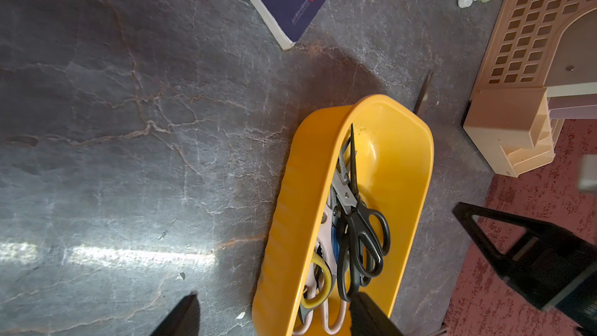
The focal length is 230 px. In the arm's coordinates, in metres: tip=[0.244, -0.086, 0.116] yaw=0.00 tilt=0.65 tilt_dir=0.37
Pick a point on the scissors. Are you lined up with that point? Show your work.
Scissors: pixel (357, 234)
Going straight down, the gripper lands at: (196, 214)
Gap right in the picture ≈ 0.144 m
Gap up in the picture ≈ -0.041 m
Picture right, in the arm's axes = (cos(yaw), sin(yaw)) = (cos(0.00), sin(0.00)) = (1.000, 0.000)
Picture up, in the arm's axes = (-sin(yaw), cos(yaw)) = (0.000, 1.000)
Move = gap right × picture right + gap up × picture up = 0.144 × (1.000, 0.000) + (-0.041) × (0.000, 1.000) = (0.144, -0.041) m
New position = tip + move = (0.244, -0.086) + (0.144, -0.041) = (0.388, -0.127) m
Length of the move = √(0.144² + (-0.041)²) = 0.150 m
Lined up (within 0.02 m)? 0.150 ≥ 0.02, so no
